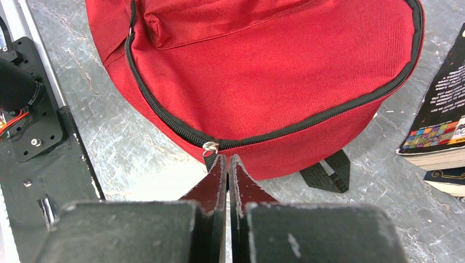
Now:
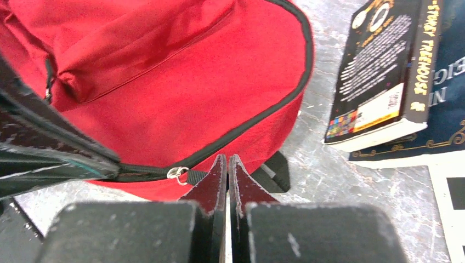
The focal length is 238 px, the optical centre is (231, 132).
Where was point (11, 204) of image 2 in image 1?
[74, 134]
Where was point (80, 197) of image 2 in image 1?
[134, 144]
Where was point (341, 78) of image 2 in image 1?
[436, 87]
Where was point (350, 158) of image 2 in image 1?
[427, 177]
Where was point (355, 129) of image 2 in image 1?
[451, 141]
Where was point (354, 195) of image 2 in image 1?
[423, 220]
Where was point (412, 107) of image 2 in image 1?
out of view
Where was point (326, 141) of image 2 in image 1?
[402, 151]
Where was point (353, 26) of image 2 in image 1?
[463, 35]
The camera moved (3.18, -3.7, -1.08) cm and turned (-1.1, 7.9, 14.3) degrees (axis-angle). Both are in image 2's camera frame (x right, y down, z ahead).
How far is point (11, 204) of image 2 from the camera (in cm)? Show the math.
Same point in image 1: (74, 134)
Lens distortion: small
Corrected for the turn = (74, 134) rotated by (1.1, -7.9, -14.3) degrees = (28, 177)
Disparity in y = 177 - 204 = -27 px
Pixels from centre = 177 - 132 = 45 px
Depth = (focal length * move down - pixels from centre * move ahead) / disparity = (238 * (-3.7) - 45 * (-1.08)) / (-27) = (-880.6 - (-48.6)) / (-27) = -832 / (-27) = 30.8 cm
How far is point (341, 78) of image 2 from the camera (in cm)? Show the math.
Same point in image 1: (436, 87)
Lens distortion: small
Corrected for the turn = (436, 87) rotated by (1.1, -7.9, -14.3) degrees = (370, 46)
Disparity in y = 46 - 78 = -32 px
Pixels from centre = 46 - 132 = -86 px
Depth = (focal length * move down - pixels from centre * move ahead) / disparity = (238 * (-3.7) - (-86) * (-1.08)) / (-32) = (-880.6 - 92.88) / (-32) = -973.48 / (-32) = 30.4 cm
